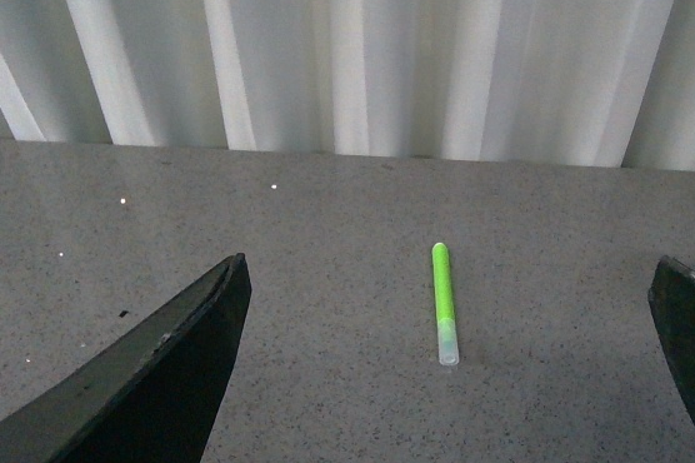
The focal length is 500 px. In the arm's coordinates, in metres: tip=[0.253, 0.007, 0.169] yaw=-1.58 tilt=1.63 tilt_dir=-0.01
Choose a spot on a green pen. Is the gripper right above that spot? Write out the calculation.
Green pen: pixel (445, 314)
Going straight down, the gripper lands: below the picture
Offset right in the picture ≈ 0.037 m
Offset up in the picture ≈ 0.245 m
Picture right, in the arm's axes = (cos(yaw), sin(yaw)) = (cos(-1.58), sin(-1.58)) = (-0.009, -1.000)
Picture up, in the arm's axes = (-sin(yaw), cos(yaw)) = (1.000, -0.009)
Move = offset right · picture right + offset up · picture up = 0.037 · (-0.009, -1.000) + 0.245 · (1.000, -0.009) = (0.245, -0.039) m
Goal = tip + move = (0.253, 0.007) + (0.245, -0.039) = (0.498, -0.032) m
Distance to move = √(0.245² + (-0.039)²) = 0.248 m
Lined up (within 0.02 m)? 0.248 ≥ 0.02, so no
